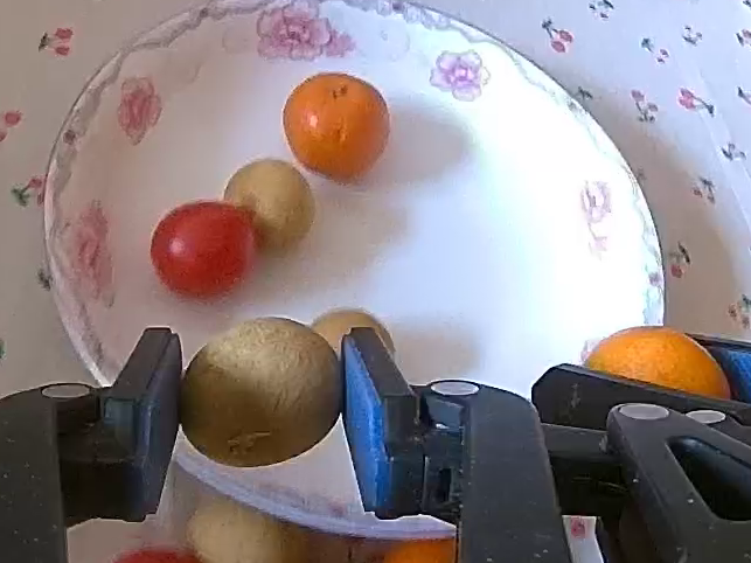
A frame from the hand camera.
The way the brown round fruit at x=262, y=391 must go, vertically in the frame, to land at the red tomato at x=203, y=244 is up.
Carrying the red tomato at x=203, y=244 to the plate at x=495, y=238 means a horizontal move to the right in the frame.
To reach the round orange fruit at x=333, y=117, the red tomato at x=203, y=244 would have to move horizontally in the image, toward the right.
